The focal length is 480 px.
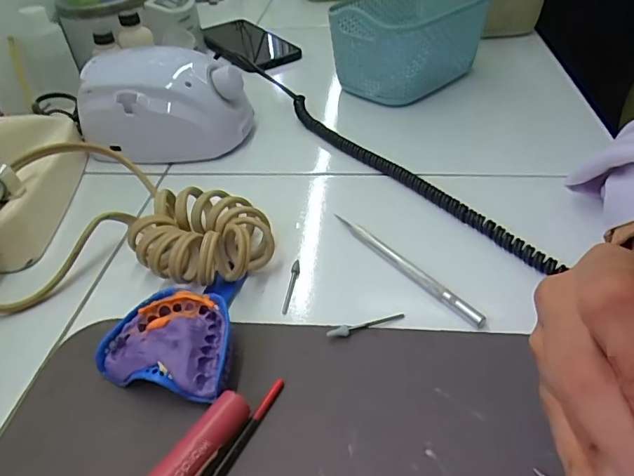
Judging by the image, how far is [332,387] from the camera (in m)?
0.250

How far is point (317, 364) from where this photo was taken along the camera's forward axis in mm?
261

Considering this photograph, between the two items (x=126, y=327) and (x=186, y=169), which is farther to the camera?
(x=186, y=169)

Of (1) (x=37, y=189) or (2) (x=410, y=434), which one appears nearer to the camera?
(2) (x=410, y=434)

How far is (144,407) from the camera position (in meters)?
0.247

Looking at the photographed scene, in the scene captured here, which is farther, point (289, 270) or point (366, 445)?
point (289, 270)

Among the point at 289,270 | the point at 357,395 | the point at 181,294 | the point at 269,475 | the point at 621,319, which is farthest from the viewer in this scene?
the point at 289,270

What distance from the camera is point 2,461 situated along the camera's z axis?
0.769 ft

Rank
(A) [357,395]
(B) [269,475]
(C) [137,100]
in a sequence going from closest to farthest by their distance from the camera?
(B) [269,475] → (A) [357,395] → (C) [137,100]

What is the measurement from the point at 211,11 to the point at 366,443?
0.834m

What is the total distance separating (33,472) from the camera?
22.8 cm

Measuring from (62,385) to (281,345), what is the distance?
12.3 centimetres

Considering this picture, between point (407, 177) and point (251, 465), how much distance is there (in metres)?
0.245

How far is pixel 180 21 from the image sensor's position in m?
0.574

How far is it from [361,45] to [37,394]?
39.8 centimetres

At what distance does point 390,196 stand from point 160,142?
20.9cm

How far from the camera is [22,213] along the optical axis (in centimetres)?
32.8

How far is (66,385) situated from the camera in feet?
0.870

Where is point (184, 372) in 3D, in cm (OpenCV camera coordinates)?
(-6.8, 6.9, 24.3)

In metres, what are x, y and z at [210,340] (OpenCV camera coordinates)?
(-0.059, 0.057, 0.264)

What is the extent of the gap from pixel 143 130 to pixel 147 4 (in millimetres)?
220

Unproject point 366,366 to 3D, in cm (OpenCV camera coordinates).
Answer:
(2.7, 7.0, 26.0)

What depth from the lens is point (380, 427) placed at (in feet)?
0.765
